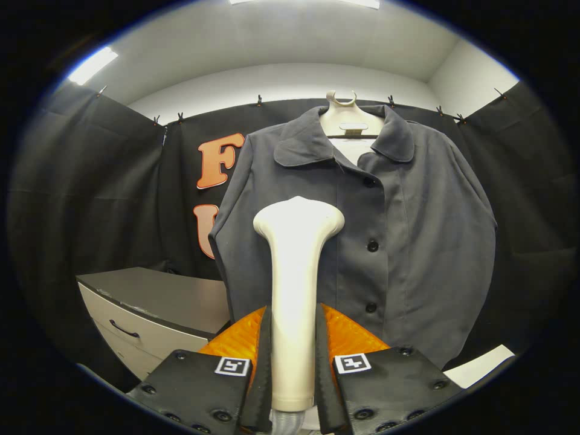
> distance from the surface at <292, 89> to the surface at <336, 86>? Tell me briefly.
roughly 44.5 centimetres
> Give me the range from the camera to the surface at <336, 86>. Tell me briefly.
Its depth is about 151.6 centimetres.
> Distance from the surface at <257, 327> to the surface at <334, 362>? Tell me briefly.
My estimate is 5.8 centimetres.
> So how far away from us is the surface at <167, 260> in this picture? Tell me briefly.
Close to 99.2 centimetres.
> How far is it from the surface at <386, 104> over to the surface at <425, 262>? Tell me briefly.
That's roughly 120.3 centimetres.
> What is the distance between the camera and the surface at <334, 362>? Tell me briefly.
Estimated at 6.1 centimetres.
